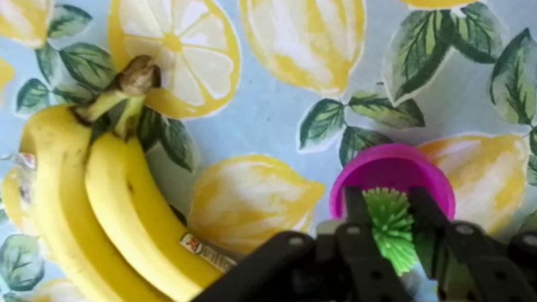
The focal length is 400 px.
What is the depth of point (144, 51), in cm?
22.4
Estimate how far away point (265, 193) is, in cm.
24.4
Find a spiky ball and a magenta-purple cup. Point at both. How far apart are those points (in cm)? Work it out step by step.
Spiky ball: at (390, 232), depth ≈ 16.0 cm
Magenta-purple cup: at (388, 167), depth ≈ 19.8 cm
Offset across the image ≈ 2.6 cm
Depth offset = 19.8 − 16.0 = 3.8 cm
Distance = √(offset across the image² + depth offset²) = √(2.6² + 3.8²) = 4.6 cm
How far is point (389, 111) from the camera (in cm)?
21.3
